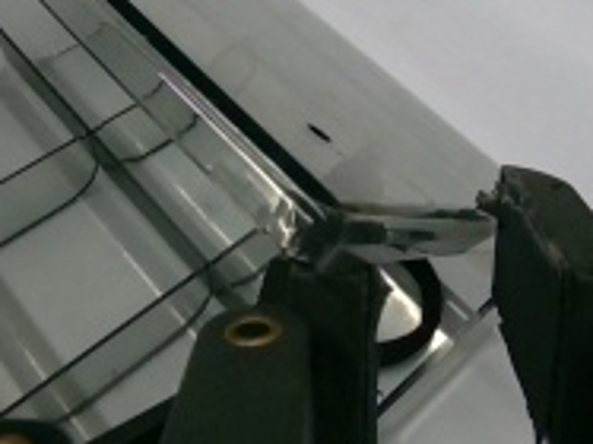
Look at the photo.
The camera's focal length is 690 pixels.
Find how much deeper point column 458, row 26 is than point column 340, row 436 in this image.
(A) 82 millimeters (B) 54 millimeters (C) 124 millimeters (D) 189 millimeters

(D) 189 millimeters

Looking from the camera, how much further away is point column 286, row 39 than point column 350, row 442?
(A) 25 millimeters (B) 95 millimeters (C) 48 millimeters (D) 187 millimeters

(D) 187 millimeters

What is the distance between point column 286, row 39 and point column 512, row 61, measured point to point?
(A) 167 millimeters (B) 318 millimeters (C) 88 millimeters (D) 46 millimeters

(C) 88 millimeters

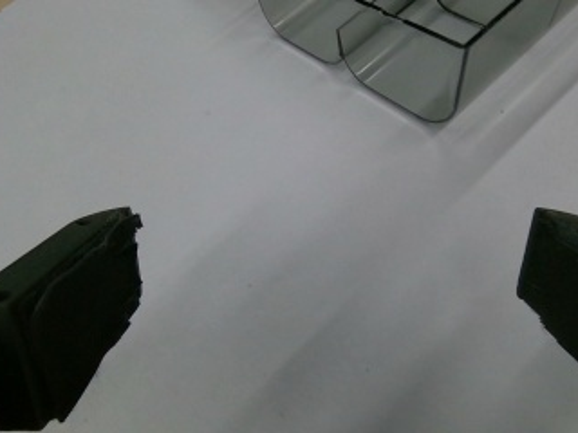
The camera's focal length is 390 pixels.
Find how much deeper point column 177, row 215 is than point column 306, row 340 in this image.
(A) 37 millimeters (B) 178 millimeters (C) 63 millimeters (D) 106 millimeters

(A) 37 millimeters

Looking from the camera, how much further away is point column 345, row 130 than point column 492, row 165?

24 millimeters.

What is the distance between point column 345, row 130 and point column 177, row 215, measured point to point?
(A) 83 millimeters (B) 57 millimeters

(A) 83 millimeters

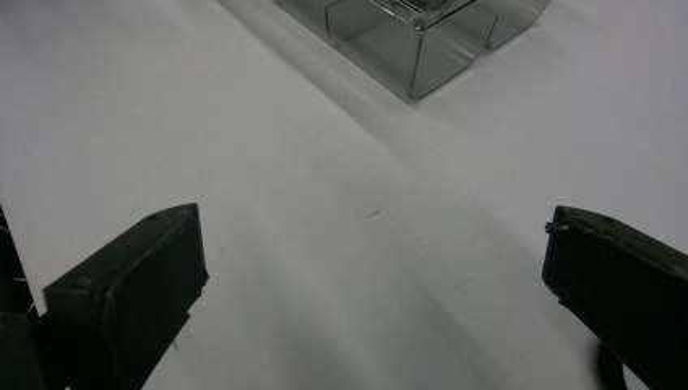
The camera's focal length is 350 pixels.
Looking from the camera, how much further away is point column 619, row 163 than point column 364, row 267?

24 millimeters.

What is the distance between point column 364, row 267 and point column 210, row 307, measured point to point?
(A) 31 millimeters (B) 111 millimeters (C) 59 millimeters

(C) 59 millimeters

